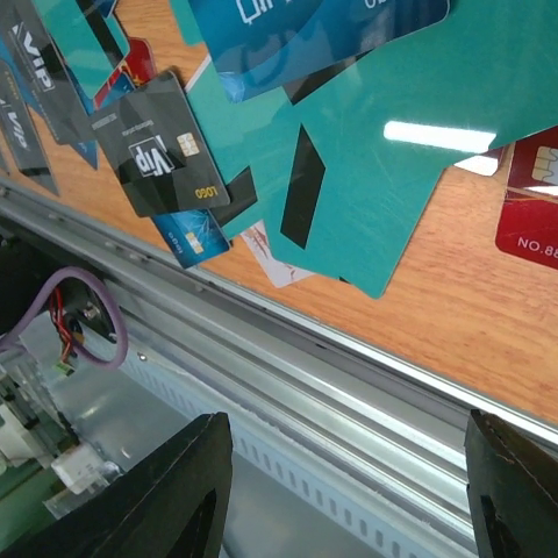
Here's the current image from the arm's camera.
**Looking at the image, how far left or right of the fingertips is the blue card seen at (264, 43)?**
Left: 2.5cm.

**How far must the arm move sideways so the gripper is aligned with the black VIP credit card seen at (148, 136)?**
Left: 8.8cm.

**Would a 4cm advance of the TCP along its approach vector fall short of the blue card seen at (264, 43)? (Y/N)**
Y.

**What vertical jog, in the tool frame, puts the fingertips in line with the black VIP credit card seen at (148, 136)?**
Up: 4.0cm.

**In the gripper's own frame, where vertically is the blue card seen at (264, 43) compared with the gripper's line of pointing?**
Up: 7.5cm.

